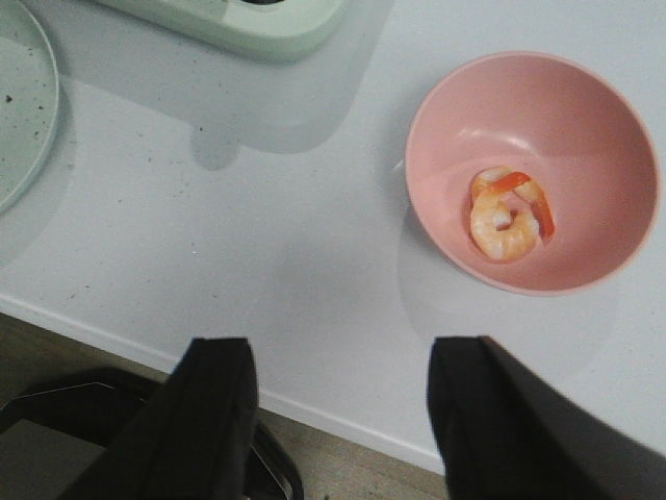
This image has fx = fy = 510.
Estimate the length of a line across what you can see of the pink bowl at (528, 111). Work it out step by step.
Actual size: about 13.3 cm
Edge pixels: (417, 111), (645, 235)
Size in pixels = sqrt((645 - 417)^2 + (235 - 111)^2) = 260 px
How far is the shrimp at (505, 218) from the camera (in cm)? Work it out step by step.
Actual size: about 5.0 cm
Edge pixels: (505, 175), (505, 259)
Size in pixels = 259 - 175 = 84 px
Depth = focal length * actual size / size in pixels = 510 * 5.0 / 84 = 30.4 cm
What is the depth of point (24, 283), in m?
0.300
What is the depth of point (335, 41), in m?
0.347
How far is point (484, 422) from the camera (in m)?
0.085
